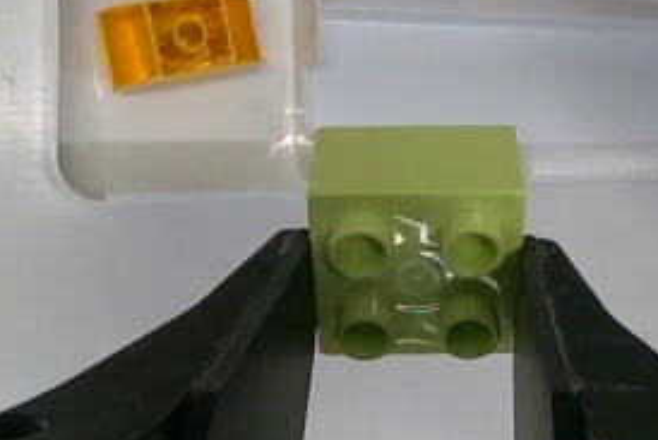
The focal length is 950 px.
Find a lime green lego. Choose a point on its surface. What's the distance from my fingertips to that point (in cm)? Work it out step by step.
Where the fingertips would meet: pixel (400, 256), depth ≈ 14.9 cm
Lime green lego: pixel (416, 212), depth ≈ 13.6 cm
Ahead = object depth − fingertip depth = 13.6 − 14.9 = -1.3 cm
Right of the fingertips ≈ 0.3 cm
Down from the fingertips ≈ -0.8 cm
Straight-line distance = √(ahead² + right² + down²) = √((-1.3)² + 0.3² + (-0.8)²) = 1.6 cm
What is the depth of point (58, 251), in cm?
38.9
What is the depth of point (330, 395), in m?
0.438
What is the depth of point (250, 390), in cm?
10.3
